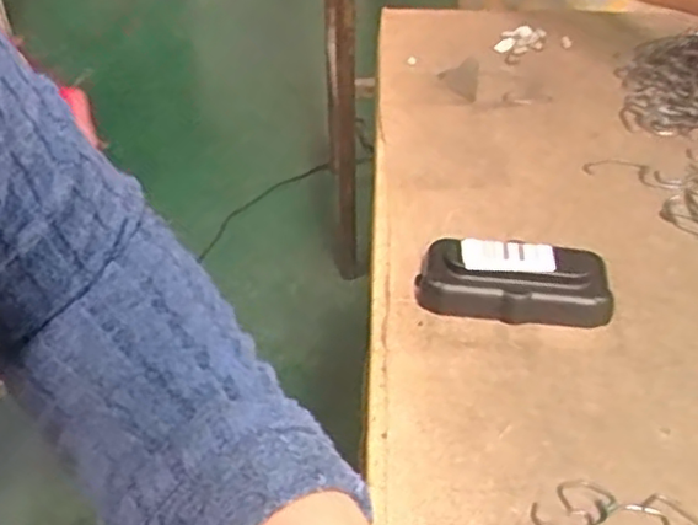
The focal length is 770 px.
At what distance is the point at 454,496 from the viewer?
0.36 m

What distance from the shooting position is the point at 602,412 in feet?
1.31

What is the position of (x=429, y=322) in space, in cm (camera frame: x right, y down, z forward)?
(4.7, 3.5, 45.0)

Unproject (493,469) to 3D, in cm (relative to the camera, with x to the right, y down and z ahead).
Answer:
(7.1, 10.1, 37.5)

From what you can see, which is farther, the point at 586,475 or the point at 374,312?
the point at 374,312

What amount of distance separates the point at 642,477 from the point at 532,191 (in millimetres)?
231

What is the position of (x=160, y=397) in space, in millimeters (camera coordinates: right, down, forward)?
(-60, 43, 243)

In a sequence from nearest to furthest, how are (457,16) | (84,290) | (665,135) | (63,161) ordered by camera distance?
(63,161) < (84,290) < (665,135) < (457,16)

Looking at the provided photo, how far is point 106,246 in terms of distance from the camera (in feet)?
0.91

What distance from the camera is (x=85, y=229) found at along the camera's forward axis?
0.865 feet

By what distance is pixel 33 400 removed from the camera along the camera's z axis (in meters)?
0.27

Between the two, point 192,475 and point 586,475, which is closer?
point 192,475

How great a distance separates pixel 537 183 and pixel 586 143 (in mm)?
68

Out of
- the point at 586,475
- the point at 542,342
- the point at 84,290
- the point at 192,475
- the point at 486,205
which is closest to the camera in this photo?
the point at 192,475

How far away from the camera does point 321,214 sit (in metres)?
1.76

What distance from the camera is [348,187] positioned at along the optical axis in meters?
1.66

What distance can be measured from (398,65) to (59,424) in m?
0.50

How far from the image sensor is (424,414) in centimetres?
39.8

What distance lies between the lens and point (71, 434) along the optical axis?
0.26 meters

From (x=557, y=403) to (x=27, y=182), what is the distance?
11.34 inches

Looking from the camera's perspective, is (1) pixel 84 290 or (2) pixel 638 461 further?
(2) pixel 638 461

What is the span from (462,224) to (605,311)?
114 mm

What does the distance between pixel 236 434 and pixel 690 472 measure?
0.840 ft
